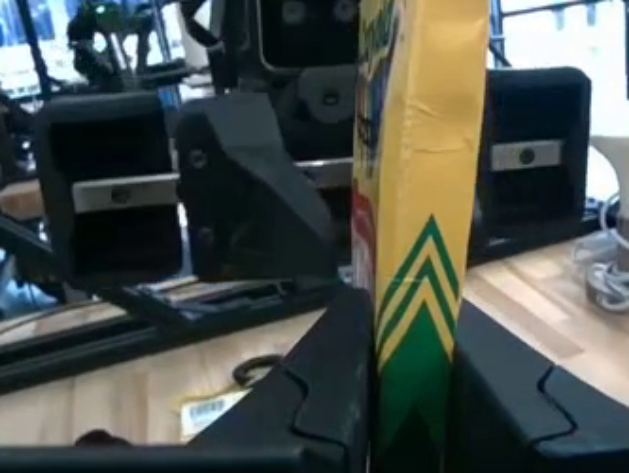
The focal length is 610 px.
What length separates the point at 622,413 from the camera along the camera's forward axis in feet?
0.209

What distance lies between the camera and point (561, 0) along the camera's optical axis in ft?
13.615

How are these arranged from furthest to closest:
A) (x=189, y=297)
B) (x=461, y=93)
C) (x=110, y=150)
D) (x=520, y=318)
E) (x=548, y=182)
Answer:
(x=189, y=297), (x=520, y=318), (x=548, y=182), (x=110, y=150), (x=461, y=93)

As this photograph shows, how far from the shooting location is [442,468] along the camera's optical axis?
0.282 ft

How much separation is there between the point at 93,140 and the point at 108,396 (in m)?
0.418

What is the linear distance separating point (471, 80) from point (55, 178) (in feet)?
0.482

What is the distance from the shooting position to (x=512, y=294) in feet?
1.976

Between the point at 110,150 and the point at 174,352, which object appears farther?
the point at 174,352

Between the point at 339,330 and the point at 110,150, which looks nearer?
the point at 339,330

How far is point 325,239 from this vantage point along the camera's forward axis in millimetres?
132

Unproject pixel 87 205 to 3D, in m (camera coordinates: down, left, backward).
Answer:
(-0.010, 0.070, -0.194)

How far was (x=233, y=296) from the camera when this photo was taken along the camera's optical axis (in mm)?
663

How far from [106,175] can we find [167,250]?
0.101 feet

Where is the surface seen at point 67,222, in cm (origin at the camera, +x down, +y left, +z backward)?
(-0.4, 7.5, -19.2)

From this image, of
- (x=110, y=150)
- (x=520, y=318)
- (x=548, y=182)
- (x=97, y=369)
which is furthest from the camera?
(x=97, y=369)

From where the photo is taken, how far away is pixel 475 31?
77 mm

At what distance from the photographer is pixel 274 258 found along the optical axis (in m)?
0.159

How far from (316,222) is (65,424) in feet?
1.543

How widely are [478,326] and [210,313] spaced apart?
561 mm

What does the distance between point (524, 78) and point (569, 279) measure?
0.461m

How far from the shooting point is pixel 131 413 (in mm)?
526

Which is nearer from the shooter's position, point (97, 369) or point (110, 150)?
point (110, 150)

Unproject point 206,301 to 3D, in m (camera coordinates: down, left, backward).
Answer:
(0.068, 0.113, -0.664)
